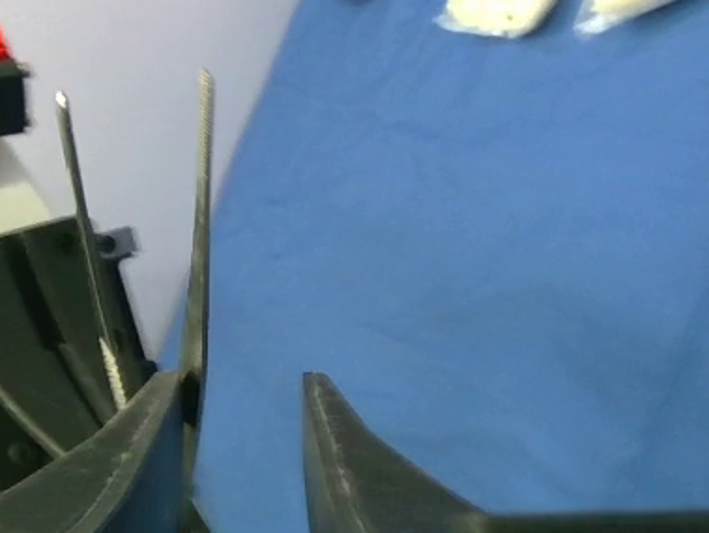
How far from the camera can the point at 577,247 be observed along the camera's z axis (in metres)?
0.378

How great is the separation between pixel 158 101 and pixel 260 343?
1.011 ft

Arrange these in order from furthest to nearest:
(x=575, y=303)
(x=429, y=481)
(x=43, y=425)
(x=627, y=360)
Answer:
(x=575, y=303), (x=627, y=360), (x=43, y=425), (x=429, y=481)

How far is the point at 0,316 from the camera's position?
18.9 cm

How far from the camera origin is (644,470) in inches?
12.41

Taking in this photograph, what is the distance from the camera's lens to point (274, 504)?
21.00 inches

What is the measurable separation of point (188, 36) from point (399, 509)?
2.484 ft

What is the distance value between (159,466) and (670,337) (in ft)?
0.898

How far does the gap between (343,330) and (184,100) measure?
381 mm

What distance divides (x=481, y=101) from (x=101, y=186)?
1.486ft

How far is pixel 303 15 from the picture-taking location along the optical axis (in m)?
0.742

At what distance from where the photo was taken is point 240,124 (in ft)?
2.674

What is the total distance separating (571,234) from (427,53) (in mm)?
213

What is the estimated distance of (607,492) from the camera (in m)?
0.325

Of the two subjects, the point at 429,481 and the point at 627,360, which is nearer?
the point at 429,481

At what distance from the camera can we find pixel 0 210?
0.712ft

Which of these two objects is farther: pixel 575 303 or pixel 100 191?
pixel 100 191

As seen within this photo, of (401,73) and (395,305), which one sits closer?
(395,305)

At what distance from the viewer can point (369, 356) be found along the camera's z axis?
491mm

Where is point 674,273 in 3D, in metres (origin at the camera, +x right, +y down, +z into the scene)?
(0.137, 0.004, 0.332)

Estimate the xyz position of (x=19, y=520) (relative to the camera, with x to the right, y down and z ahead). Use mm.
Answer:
(-35, 27, 72)

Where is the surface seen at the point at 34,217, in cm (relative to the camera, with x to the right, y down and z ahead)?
(-10.1, -1.5, 22.2)

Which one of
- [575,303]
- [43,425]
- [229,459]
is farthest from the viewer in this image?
[229,459]
